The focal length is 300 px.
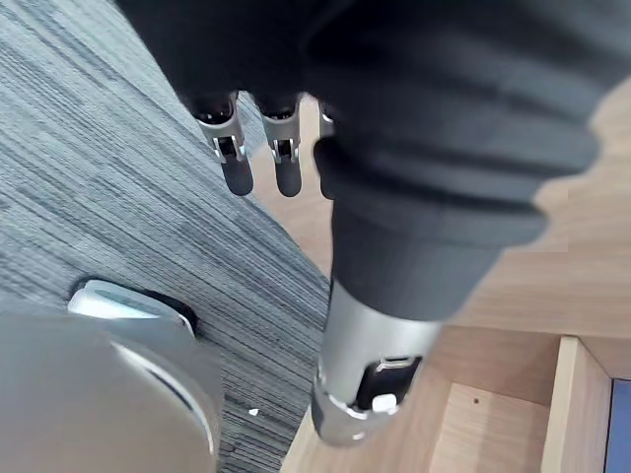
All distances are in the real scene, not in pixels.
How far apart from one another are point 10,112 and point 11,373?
564 millimetres

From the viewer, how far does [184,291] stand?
0.563 metres

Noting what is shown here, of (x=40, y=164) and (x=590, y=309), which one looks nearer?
(x=590, y=309)

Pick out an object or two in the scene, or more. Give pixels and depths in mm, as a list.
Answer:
- wood panel (552, 286): 338 mm

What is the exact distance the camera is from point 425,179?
0.044 metres

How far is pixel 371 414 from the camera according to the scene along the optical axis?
0.085 metres

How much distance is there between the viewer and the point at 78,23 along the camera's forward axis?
0.529 m

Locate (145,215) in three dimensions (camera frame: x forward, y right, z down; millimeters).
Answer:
(546, -326, -54)

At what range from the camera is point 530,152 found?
42 millimetres

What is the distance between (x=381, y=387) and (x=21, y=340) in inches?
6.49

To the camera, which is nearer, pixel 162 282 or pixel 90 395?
pixel 90 395

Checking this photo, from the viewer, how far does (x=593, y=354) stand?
0.383m

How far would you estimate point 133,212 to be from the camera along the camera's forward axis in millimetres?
536

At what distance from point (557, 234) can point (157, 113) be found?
0.666 metres

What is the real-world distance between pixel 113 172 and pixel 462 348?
714mm

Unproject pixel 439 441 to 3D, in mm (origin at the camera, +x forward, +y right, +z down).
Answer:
(751, 286, 492)

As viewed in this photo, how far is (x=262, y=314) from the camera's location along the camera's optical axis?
0.640m
